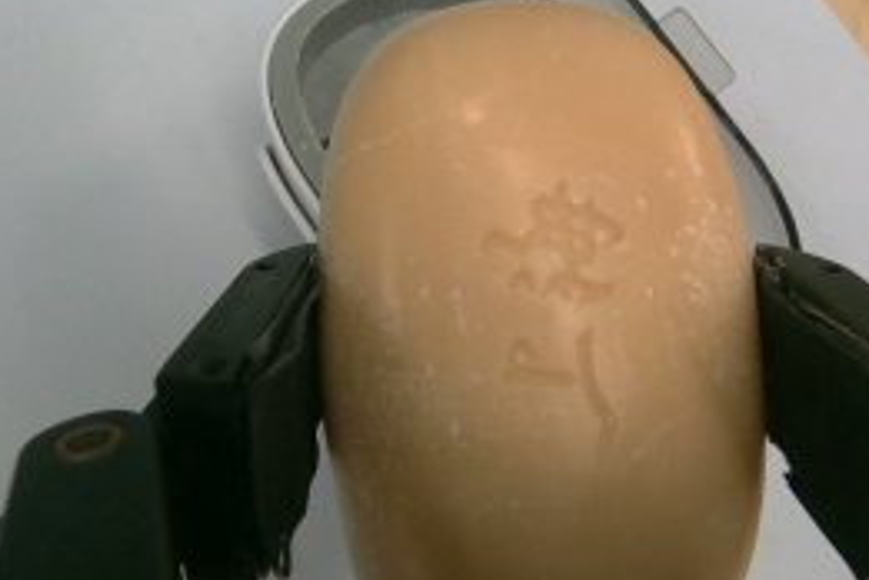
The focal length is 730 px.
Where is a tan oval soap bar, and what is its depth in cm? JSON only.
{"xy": [544, 395], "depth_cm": 7.5}
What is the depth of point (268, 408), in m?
0.072
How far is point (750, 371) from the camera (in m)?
0.086
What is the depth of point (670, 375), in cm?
7.8
